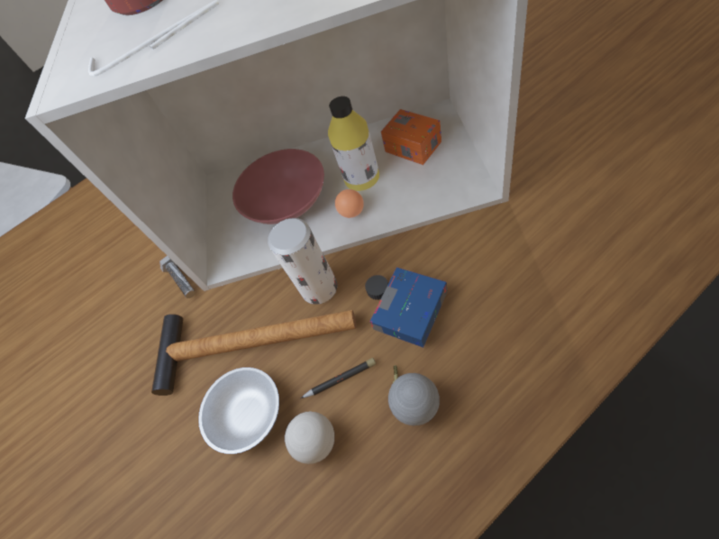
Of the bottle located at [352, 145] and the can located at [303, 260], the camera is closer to the can.
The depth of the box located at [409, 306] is 22 inches.
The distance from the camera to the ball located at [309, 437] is 19 inches.
